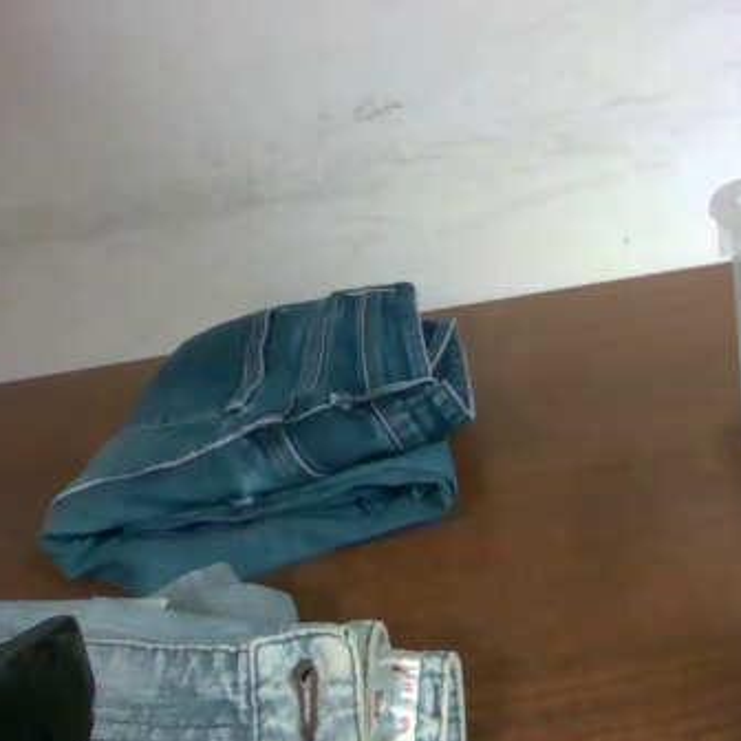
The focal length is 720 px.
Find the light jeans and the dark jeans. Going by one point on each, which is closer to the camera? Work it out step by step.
Light jeans: pixel (179, 684), depth ≈ 25.3 cm
Dark jeans: pixel (276, 431), depth ≈ 37.1 cm
Comparison: 25.3 < 37.1
Closer to the camera: light jeans
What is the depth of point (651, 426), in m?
0.43
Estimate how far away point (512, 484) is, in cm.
40.1
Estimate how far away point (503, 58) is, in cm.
53.8
